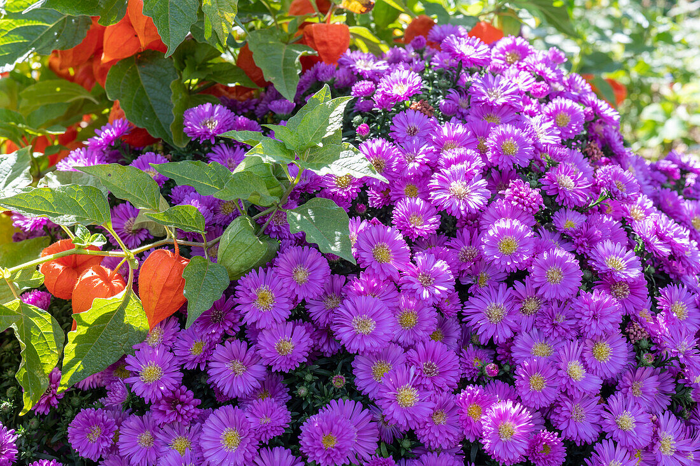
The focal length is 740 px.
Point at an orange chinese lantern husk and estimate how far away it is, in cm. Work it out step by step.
Location: (161, 285)
Endpoints: (152, 328), (167, 249)
Size in pixels = √((167 − 152)² + (328 − 249)²) = 80 px
Actual size ≈ 5.1 cm
Distance = focal length × actual size / size in pixels = 740 × 5.1 / 80 = 47.2 cm
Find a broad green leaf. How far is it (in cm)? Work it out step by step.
Location: (35, 349)
Endpoints: (34, 306), (35, 403)
Size in pixels = √((35 − 34)² + (403 − 306)²) = 97 px
Actual size ≈ 6.1 cm
Distance = focal length × actual size / size in pixels = 740 × 6.1 / 97 = 46.5 cm
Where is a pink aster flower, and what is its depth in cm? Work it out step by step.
Location: (506, 431)
Endpoints: (506, 465), (508, 400)
Size in pixels = √((508 − 506)² + (465 − 400)²) = 65 px
Actual size ≈ 3.8 cm
Distance = focal length × actual size / size in pixels = 740 × 3.8 / 65 = 43.3 cm
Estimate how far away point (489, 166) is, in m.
0.537
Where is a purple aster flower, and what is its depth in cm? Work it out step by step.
Location: (363, 324)
Endpoints: (333, 318), (393, 330)
Size in pixels = √((393 − 333)² + (330 − 318)²) = 61 px
Actual size ≈ 3.8 cm
Distance = focal length × actual size / size in pixels = 740 × 3.8 / 61 = 46.1 cm
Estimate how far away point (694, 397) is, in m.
0.490
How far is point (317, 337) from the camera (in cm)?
46.9
